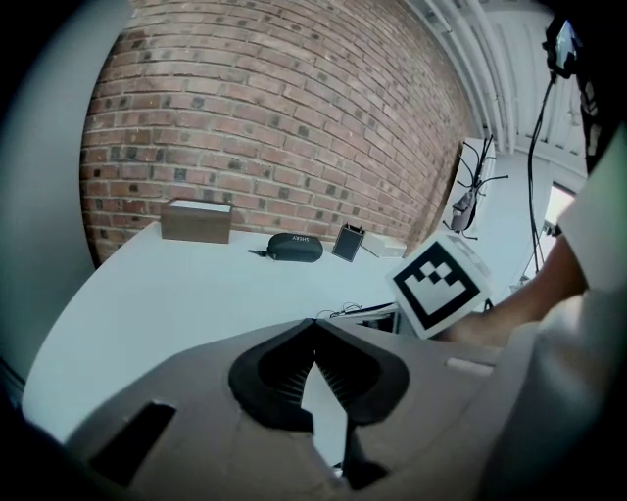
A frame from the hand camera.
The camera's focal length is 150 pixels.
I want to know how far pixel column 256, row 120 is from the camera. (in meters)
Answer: 0.371
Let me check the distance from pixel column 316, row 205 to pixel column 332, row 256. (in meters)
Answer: 0.228
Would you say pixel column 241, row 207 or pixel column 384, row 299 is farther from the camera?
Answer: pixel column 241, row 207
